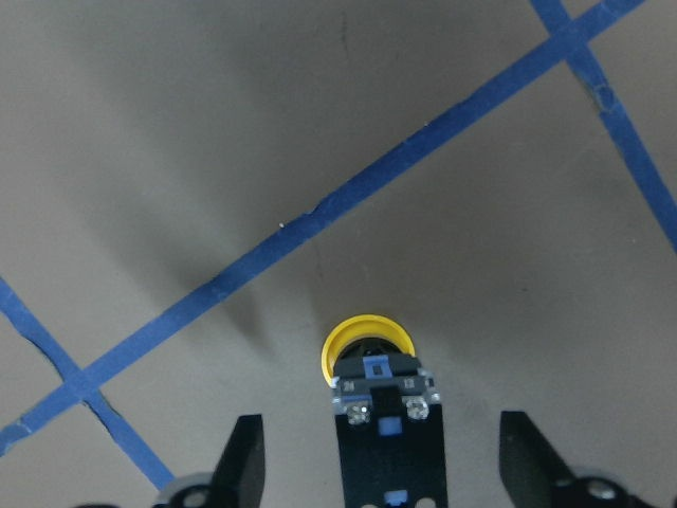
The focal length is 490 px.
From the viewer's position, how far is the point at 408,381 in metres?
0.145

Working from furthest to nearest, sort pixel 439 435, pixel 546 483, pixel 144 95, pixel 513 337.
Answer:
pixel 513 337 → pixel 144 95 → pixel 439 435 → pixel 546 483

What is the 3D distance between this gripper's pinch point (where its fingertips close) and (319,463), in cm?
6.9

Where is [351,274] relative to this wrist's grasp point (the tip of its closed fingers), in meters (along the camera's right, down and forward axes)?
(-0.008, -0.050, 0.041)

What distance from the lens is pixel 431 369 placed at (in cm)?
21.0

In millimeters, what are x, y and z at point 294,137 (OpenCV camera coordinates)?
(-18, -46, 191)

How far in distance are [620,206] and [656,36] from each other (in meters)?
0.067

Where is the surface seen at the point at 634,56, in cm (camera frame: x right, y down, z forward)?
(11.4, -7.8, 19.1)

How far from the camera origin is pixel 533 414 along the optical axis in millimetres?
216

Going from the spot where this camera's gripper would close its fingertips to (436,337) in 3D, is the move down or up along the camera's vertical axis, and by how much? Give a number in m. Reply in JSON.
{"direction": "up", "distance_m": 0.023}

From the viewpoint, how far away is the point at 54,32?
7.11 inches

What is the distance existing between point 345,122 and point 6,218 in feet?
0.453

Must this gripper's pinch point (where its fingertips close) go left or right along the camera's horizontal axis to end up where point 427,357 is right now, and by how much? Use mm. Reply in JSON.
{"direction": "right", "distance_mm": 24}

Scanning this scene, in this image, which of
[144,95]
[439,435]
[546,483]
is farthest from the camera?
[144,95]

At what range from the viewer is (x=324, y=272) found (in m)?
0.201

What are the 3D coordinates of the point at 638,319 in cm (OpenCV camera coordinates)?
(12.7, 2.7, 21.0)

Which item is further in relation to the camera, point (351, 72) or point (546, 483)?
point (351, 72)

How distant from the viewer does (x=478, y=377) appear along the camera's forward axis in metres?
0.212

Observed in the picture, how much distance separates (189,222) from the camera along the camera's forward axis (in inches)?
7.68

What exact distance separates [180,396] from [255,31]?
150mm

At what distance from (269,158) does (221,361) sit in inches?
3.41

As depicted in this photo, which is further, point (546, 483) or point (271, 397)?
point (271, 397)

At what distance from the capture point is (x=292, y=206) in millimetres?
196

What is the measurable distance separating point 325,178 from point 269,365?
82 mm

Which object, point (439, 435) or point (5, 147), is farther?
point (5, 147)

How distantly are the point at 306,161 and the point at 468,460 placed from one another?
0.488 feet

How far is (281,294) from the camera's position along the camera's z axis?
202mm
